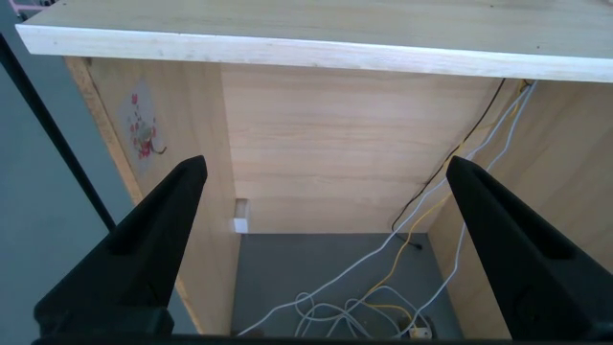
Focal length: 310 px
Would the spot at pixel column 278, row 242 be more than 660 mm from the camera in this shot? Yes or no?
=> Yes
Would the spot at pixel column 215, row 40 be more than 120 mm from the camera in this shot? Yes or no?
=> Yes
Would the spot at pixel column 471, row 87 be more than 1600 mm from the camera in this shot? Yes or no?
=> No
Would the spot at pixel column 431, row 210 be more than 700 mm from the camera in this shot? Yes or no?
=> Yes
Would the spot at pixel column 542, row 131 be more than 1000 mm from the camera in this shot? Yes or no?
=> No
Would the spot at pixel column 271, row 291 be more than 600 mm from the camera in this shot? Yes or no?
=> Yes
